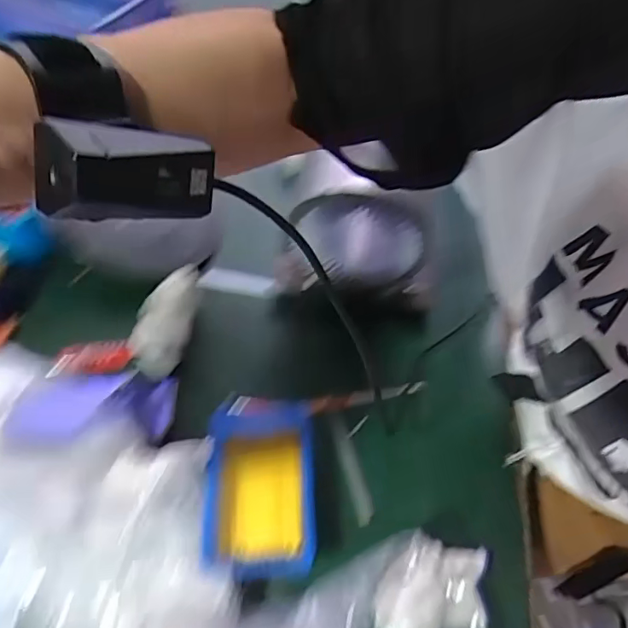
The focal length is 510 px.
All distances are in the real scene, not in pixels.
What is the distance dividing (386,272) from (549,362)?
322 mm

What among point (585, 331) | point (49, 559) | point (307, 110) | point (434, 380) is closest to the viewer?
point (585, 331)

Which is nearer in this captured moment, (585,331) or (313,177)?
(585,331)

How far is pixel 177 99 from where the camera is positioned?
0.25 m

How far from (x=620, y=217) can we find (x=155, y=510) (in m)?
0.42

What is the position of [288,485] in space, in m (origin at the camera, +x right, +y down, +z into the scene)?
(-0.025, 0.168, 0.499)

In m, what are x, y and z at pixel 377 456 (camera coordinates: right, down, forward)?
(0.070, 0.156, 0.561)

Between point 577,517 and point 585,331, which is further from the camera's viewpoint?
point 577,517

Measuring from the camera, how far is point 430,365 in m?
0.60

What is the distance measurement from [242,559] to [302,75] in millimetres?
392

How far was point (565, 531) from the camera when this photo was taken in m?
0.58

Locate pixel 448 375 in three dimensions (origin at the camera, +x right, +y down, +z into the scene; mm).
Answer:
(158, 72, 600)

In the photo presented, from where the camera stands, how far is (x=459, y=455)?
1.907 feet

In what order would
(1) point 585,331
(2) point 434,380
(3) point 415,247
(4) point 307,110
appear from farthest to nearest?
1. (2) point 434,380
2. (3) point 415,247
3. (4) point 307,110
4. (1) point 585,331

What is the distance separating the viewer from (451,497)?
563mm

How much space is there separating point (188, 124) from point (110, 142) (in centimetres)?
9.5

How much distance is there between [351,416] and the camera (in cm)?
56.7

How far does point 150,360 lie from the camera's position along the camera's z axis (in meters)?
0.58

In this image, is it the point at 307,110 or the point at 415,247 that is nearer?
the point at 307,110

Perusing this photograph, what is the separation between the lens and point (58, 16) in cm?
79.2

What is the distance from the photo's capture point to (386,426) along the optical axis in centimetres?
57.3

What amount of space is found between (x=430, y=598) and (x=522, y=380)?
0.712ft

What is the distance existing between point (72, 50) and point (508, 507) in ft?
1.87
